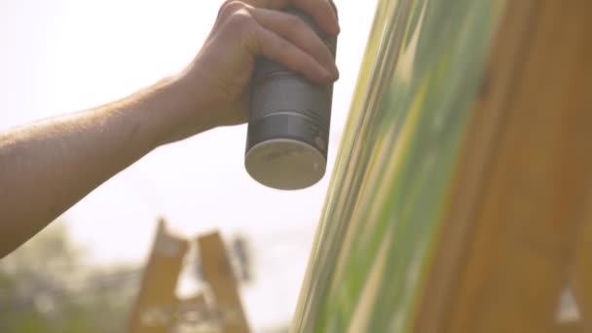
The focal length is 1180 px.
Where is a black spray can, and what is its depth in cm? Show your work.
Pixel: (289, 124)
Endpoints: (281, 188), (301, 13)
Apparent size = sqrt((301 - 281)^2 + (188 - 13)^2) = 176 px
Real size ≈ 14.0 cm
Distance from the camera = focal length * real size / apparent size = 1180 * 14.0 / 176 = 93.9 cm
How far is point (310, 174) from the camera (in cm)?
94.8
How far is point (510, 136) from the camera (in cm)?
52.7
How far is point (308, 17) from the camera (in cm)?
105.5
